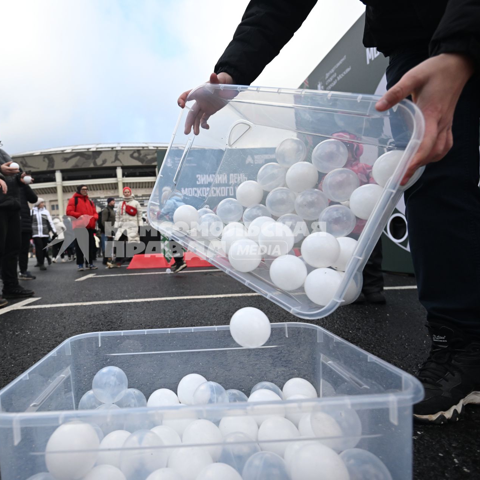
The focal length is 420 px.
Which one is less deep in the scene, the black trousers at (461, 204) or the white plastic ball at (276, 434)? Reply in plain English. Weighing the black trousers at (461, 204) against the white plastic ball at (276, 434) for camera distance, the nearer is the white plastic ball.
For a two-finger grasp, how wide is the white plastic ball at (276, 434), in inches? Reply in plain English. The real width of the white plastic ball at (276, 434) is roughly 2.5 inches.
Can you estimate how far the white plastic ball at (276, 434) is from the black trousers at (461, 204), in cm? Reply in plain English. The direct distance between the black trousers at (461, 204) and the white plastic ball at (276, 434) works out to 59.6 centimeters.
